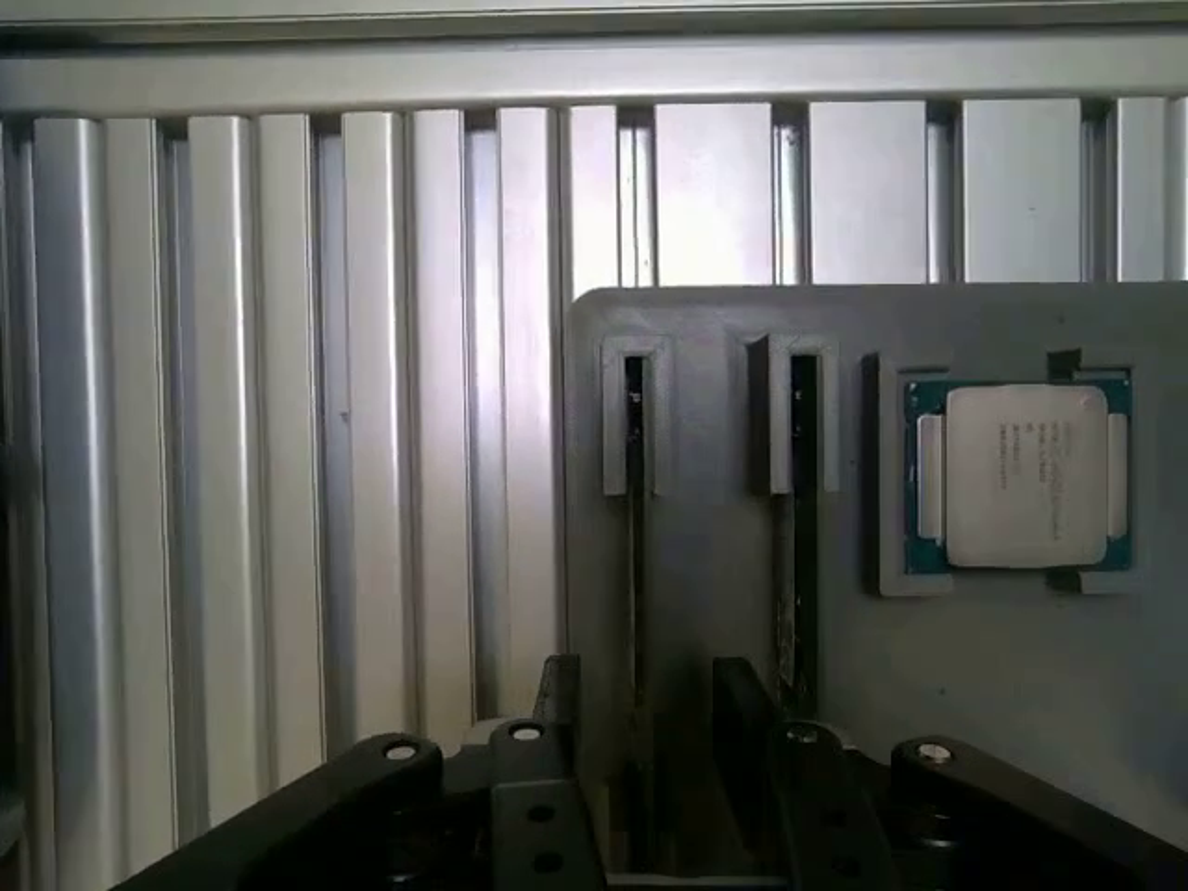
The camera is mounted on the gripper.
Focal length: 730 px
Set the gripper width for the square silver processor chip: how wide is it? 3.8 cm
